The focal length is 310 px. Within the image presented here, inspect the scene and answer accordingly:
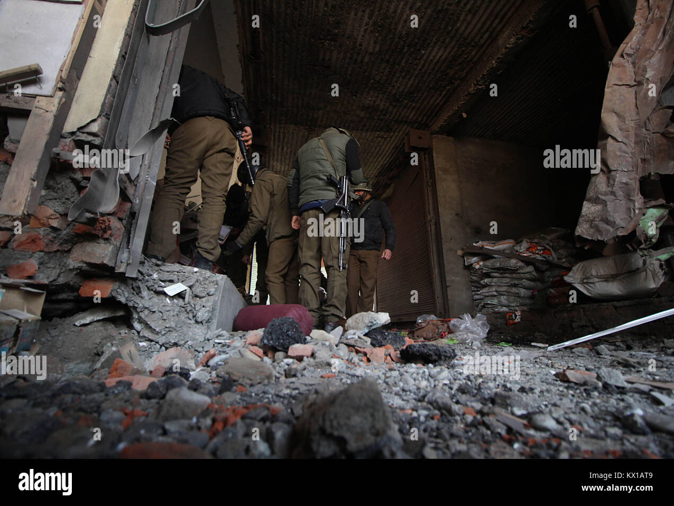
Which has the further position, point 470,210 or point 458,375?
point 470,210

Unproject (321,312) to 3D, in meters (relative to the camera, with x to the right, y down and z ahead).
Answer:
(-0.14, 0.55, 2.82)

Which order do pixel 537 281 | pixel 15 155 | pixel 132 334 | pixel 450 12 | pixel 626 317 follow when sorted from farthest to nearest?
pixel 537 281, pixel 450 12, pixel 626 317, pixel 132 334, pixel 15 155

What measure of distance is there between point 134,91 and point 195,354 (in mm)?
1502

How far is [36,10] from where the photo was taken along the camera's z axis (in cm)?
144

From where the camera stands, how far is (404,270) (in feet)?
18.0

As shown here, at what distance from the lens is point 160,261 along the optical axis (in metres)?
1.95

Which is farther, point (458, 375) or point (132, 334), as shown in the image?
point (132, 334)

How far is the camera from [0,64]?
1.35 m

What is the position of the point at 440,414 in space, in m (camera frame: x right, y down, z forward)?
(0.31, 0.48, 0.91)

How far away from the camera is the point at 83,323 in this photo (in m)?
1.46

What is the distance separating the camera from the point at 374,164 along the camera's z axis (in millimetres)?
5769

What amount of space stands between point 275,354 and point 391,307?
4661 millimetres

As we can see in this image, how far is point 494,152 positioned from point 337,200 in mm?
3518

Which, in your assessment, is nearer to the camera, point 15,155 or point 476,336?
point 15,155

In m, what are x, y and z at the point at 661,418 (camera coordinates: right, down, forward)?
(0.87, 0.44, 0.82)

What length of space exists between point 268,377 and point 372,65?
3.77 metres

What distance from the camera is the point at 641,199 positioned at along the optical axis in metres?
1.96

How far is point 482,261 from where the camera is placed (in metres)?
4.13

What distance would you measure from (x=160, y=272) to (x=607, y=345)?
2953 mm

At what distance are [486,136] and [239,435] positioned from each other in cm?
540

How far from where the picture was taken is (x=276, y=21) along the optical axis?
125 inches

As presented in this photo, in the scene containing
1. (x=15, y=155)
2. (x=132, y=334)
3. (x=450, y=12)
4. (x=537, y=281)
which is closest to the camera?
(x=15, y=155)
